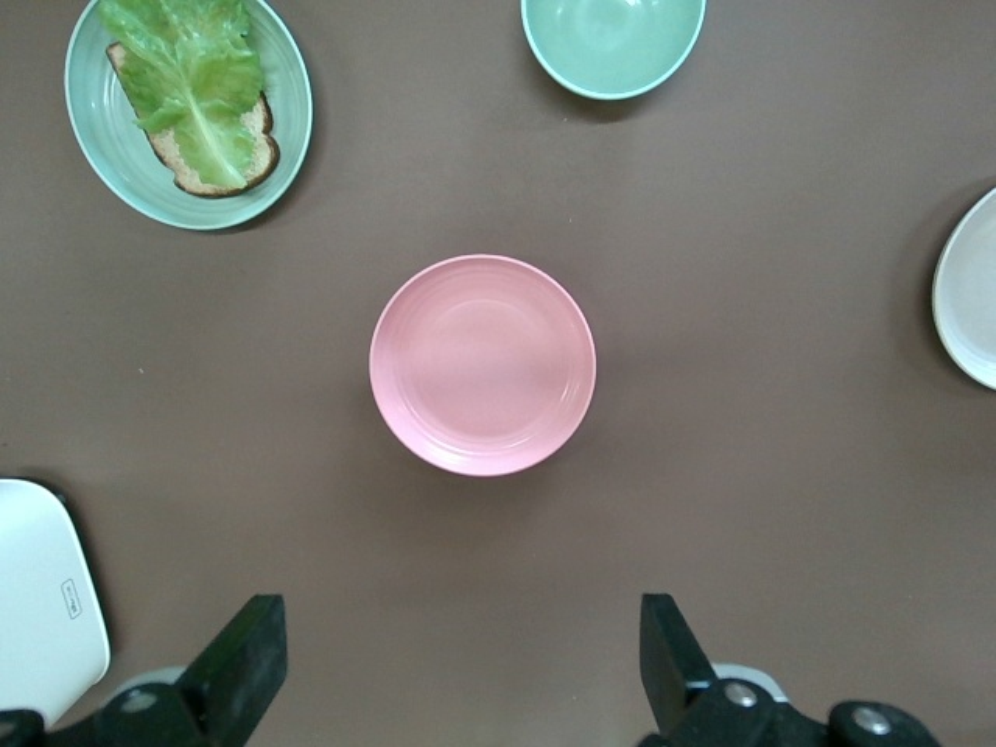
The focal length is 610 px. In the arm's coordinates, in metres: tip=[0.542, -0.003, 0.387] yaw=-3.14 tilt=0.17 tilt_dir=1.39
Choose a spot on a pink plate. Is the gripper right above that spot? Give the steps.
Pink plate: at (483, 350)
Going straight down, the gripper lands at: (504, 340)
Gap right in the picture ~ -0.019 m
Gap up in the picture ~ -0.009 m
Picture right, in the arm's axes = (cos(yaw), sin(yaw)) = (cos(-3.14), sin(-3.14)) = (-1.000, -0.002)
Picture up, in the arm's axes = (-sin(yaw), cos(yaw)) = (0.002, -1.000)
Move = gap right * picture right + gap up * picture up = -0.019 * (-1.000, -0.002) + (-0.009) * (0.002, -1.000) = (0.019, 0.009) m
Goal = tip + move = (0.542, -0.003) + (0.019, 0.009) = (0.561, 0.006) m
Length of the move = sqrt(0.019**2 + 0.009**2) = 0.021 m
Lined up (within 0.02 m)? 0.021 >= 0.02, so no
